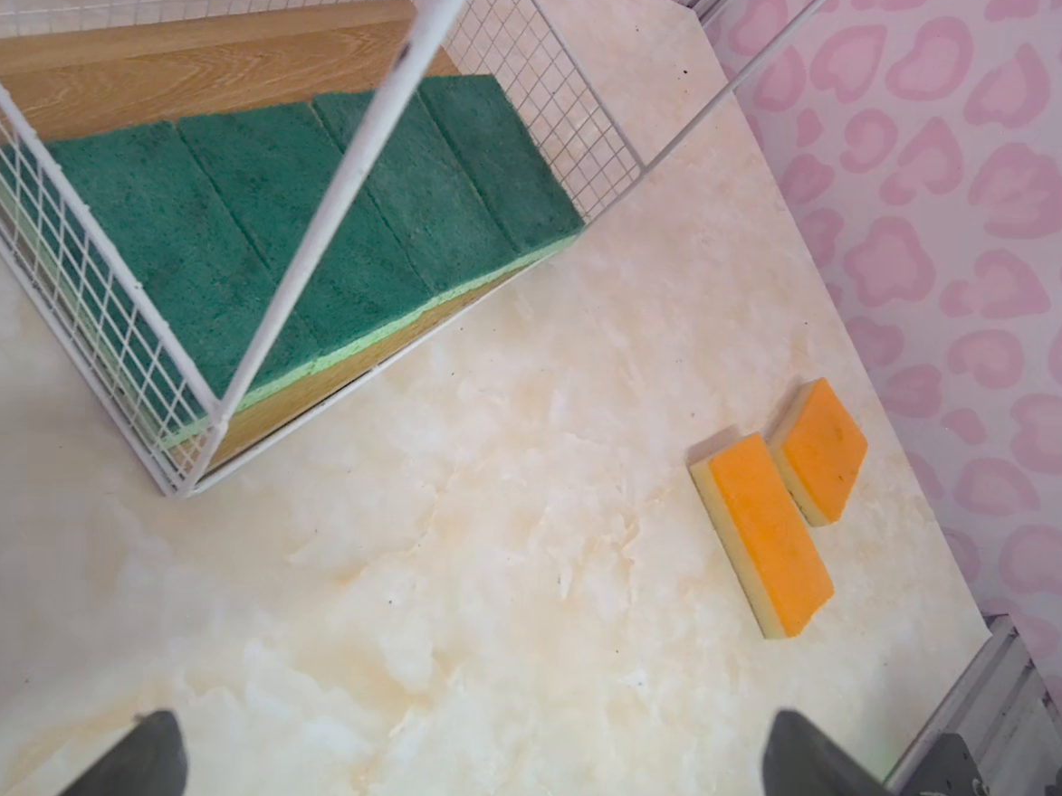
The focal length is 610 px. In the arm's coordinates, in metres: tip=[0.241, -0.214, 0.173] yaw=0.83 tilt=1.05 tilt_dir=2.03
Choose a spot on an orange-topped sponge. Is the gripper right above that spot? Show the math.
Orange-topped sponge: at (765, 536)
Going straight down, the gripper lands at: (215, 743)
Offset right in the picture ≈ 0.328 m
Offset up in the picture ≈ 0.109 m
Picture right, in the arm's axes = (cos(yaw), sin(yaw)) = (cos(0.83), sin(0.83)) = (0.675, 0.738)
Picture up, in the arm's axes = (-sin(yaw), cos(yaw)) = (-0.738, 0.675)
Move = offset right × picture right + offset up × picture up = 0.328 × (0.675, 0.738) + 0.109 × (-0.738, 0.675) = (0.141, 0.316) m
Goal = tip + move = (0.241, -0.214) + (0.141, 0.316) = (0.382, 0.102) m
Distance to move = √(0.141² + 0.316²) = 0.346 m
Lined up (within 0.02 m)? 0.346 ≥ 0.02, so no
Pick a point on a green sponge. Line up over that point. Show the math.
Green sponge: at (469, 107)
Going straight down, the gripper lands at: (215, 743)
Offset right in the picture ≈ 0.084 m
Offset up in the picture ≈ 0.320 m
Picture right, in the arm's axes = (cos(yaw), sin(yaw)) = (cos(0.83), sin(0.83)) = (0.675, 0.738)
Picture up, in the arm's axes = (-sin(yaw), cos(yaw)) = (-0.738, 0.675)
Move = offset right × picture right + offset up × picture up = 0.084 × (0.675, 0.738) + 0.320 × (-0.738, 0.675) = (-0.179, 0.278) m
Goal = tip + move = (0.241, -0.214) + (-0.179, 0.278) = (0.062, 0.064) m
Distance to move = √((-0.179)² + 0.278²) = 0.331 m
Lined up before the move (within 0.02 m)? 0.331 ≥ 0.02, so no
